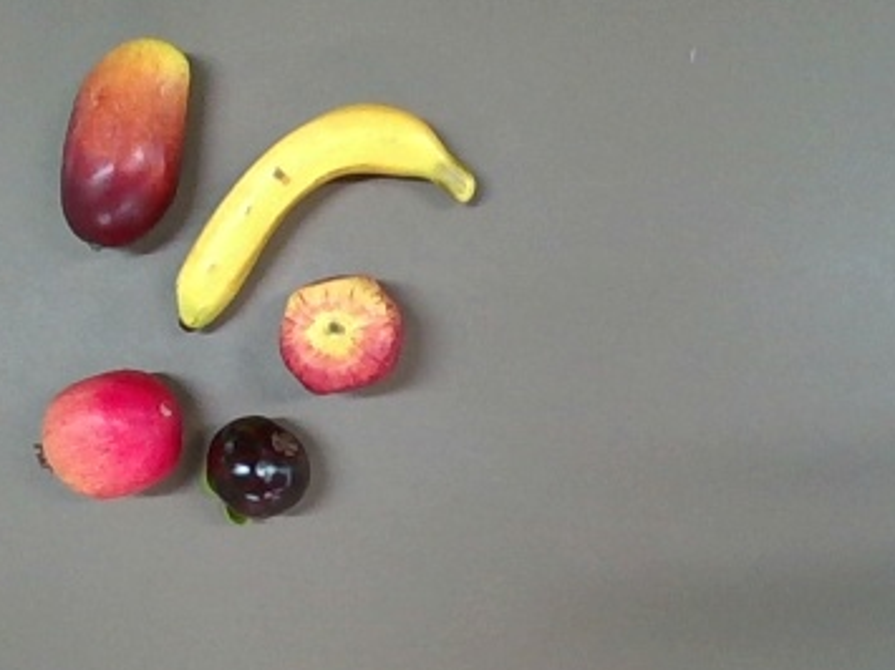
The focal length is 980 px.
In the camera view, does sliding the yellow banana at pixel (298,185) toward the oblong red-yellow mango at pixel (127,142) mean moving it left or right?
left
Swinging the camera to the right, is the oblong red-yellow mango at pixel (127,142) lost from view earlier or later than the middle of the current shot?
earlier
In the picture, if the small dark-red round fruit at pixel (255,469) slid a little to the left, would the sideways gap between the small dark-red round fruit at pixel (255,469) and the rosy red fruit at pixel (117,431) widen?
no
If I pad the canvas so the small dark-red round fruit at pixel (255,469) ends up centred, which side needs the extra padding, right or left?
left
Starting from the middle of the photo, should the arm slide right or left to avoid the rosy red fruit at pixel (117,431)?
right
